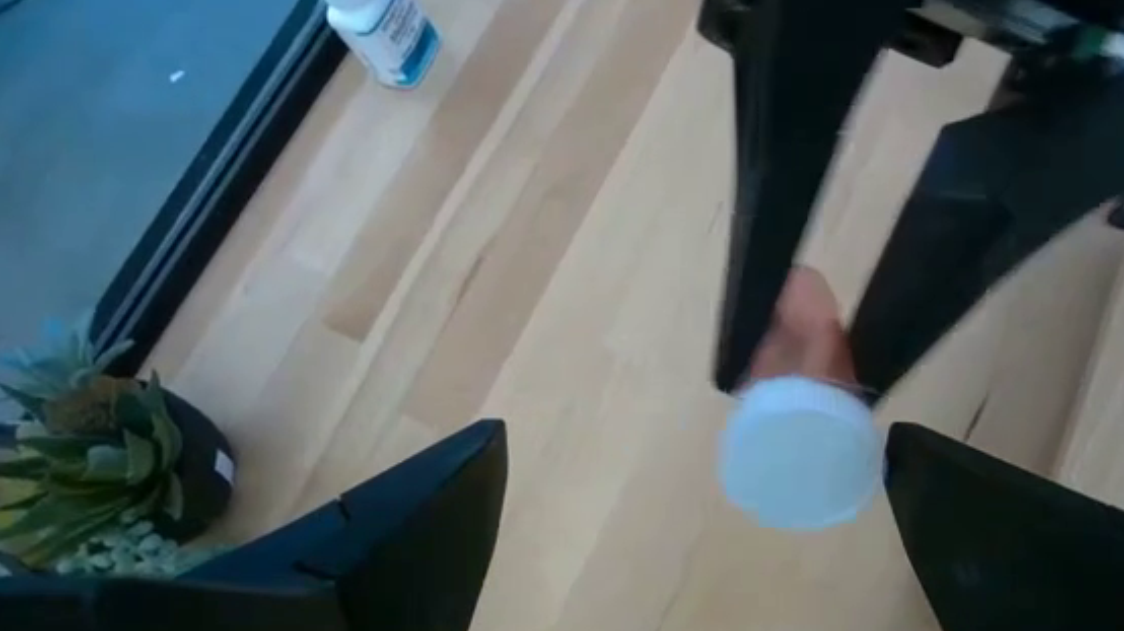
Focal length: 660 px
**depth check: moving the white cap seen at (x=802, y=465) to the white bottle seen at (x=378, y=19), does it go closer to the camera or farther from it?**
farther

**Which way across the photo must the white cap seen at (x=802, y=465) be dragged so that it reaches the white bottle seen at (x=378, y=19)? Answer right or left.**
left

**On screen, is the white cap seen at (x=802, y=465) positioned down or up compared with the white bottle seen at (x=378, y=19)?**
down

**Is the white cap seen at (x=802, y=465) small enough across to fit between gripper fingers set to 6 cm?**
yes

